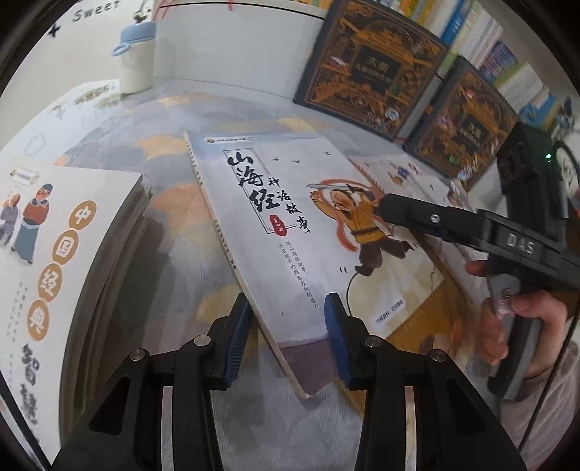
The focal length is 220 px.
Estimate the camera's range to the orange robe at <364, 221>.

Roughly 18.3 cm from the viewpoint.

Which object, pixel <149, 288> or the cloud-patterned table at <174, 203>, has more distance to the camera?

The farther one is the cloud-patterned table at <174, 203>.

Which of pixel <242, 405> and pixel <144, 223> is at the front, depth-wise?

Going with pixel <242, 405>.

